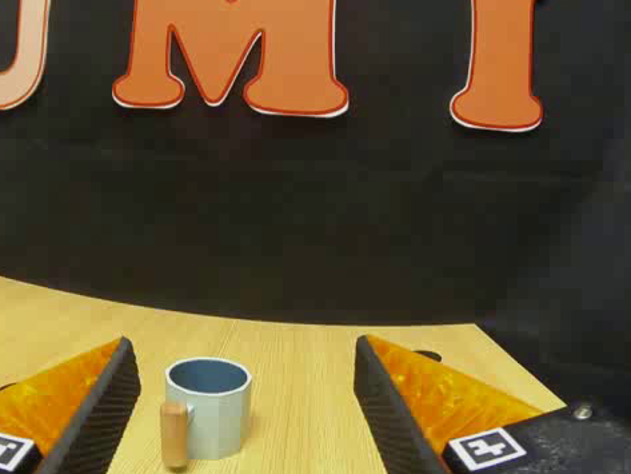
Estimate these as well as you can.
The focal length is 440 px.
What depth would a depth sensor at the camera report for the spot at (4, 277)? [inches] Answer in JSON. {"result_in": 28}
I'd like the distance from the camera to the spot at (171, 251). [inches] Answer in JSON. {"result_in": 27}
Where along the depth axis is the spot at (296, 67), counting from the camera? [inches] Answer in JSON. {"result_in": 22}
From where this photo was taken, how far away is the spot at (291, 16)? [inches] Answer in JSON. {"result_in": 21}
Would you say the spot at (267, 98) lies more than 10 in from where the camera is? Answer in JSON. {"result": true}
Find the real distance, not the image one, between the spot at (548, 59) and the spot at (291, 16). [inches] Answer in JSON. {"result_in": 16}
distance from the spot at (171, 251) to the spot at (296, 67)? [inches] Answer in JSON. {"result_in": 16}
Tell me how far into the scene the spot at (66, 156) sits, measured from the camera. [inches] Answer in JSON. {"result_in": 25}
